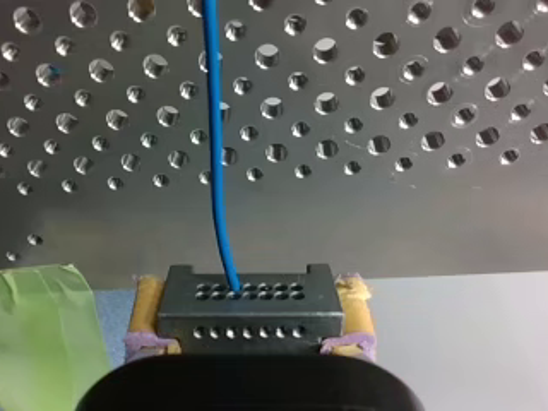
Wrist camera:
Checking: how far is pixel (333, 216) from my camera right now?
About 22.8 centimeters.
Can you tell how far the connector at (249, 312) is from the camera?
About 10.8 centimeters.
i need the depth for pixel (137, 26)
About 17.4 centimeters.
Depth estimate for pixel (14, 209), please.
About 22.6 centimeters.
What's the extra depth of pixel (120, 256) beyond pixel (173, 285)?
About 12.8 centimeters.
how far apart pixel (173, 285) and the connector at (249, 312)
About 2.0 centimeters.
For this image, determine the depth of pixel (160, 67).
About 18.7 centimeters.
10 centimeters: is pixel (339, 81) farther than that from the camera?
Yes.
